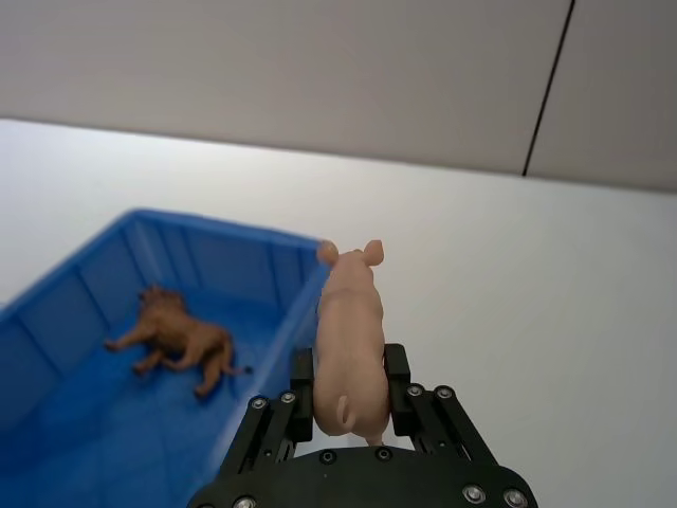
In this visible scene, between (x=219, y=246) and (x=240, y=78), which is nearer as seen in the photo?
(x=219, y=246)

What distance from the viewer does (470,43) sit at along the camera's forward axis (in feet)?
1.436

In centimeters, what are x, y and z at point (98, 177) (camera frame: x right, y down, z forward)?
(-30.3, -9.9, 52.7)

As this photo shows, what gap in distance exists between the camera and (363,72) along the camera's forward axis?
48.7cm

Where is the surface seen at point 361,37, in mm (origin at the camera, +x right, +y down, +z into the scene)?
(28, -243, 465)

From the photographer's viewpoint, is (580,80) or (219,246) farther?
(580,80)

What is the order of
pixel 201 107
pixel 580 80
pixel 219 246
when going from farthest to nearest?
1. pixel 201 107
2. pixel 580 80
3. pixel 219 246

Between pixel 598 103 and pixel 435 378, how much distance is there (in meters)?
0.355

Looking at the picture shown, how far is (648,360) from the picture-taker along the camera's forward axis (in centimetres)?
29.5

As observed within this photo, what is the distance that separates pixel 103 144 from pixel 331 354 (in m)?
0.592

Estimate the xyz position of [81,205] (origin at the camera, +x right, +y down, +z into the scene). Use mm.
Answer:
(-294, -56, 477)

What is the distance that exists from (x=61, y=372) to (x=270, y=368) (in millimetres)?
174

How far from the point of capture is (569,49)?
0.415 metres

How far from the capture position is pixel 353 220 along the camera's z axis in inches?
17.32

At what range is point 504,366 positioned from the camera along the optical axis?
0.295 m

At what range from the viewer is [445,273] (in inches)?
14.66

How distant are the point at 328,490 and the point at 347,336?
0.065 meters

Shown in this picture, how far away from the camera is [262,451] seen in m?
0.121

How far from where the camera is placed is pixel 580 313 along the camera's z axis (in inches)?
13.03

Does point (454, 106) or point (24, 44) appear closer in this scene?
point (454, 106)

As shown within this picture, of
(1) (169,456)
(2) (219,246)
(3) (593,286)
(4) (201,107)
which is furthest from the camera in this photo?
(4) (201,107)

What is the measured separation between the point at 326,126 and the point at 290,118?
50mm

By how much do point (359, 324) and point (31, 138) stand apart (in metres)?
0.689
